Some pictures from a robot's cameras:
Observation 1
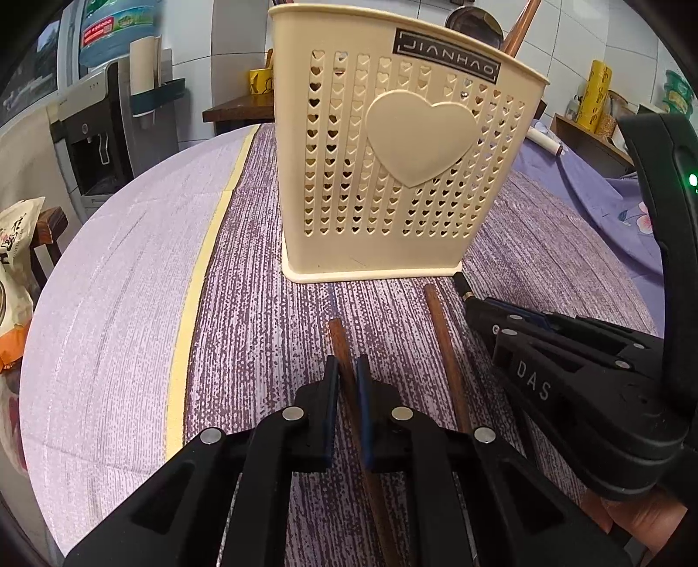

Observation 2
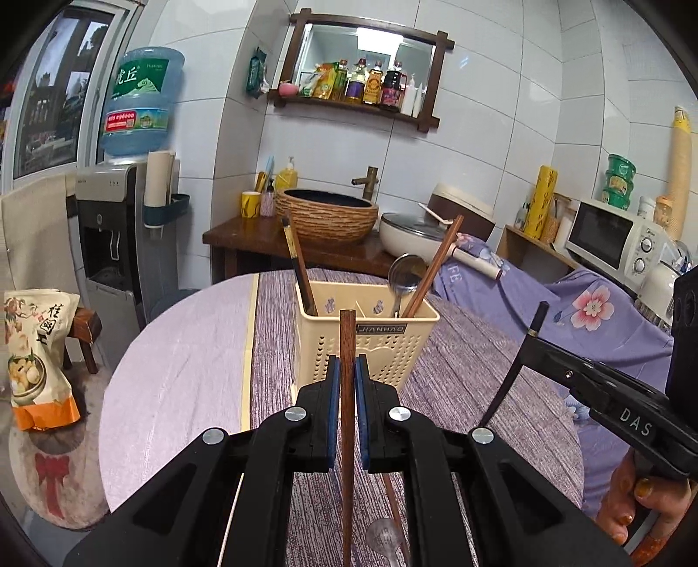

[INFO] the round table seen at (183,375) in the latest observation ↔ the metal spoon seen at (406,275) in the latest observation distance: 31.9 cm
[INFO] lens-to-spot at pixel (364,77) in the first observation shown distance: 8.1 cm
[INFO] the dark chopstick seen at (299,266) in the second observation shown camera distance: 26.5 cm
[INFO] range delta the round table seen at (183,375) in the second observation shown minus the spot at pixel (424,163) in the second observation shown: -79.8 cm
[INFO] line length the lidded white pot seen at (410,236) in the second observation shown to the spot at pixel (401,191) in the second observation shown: 46.3 cm
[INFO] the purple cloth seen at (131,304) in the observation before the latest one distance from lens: 14.0 cm
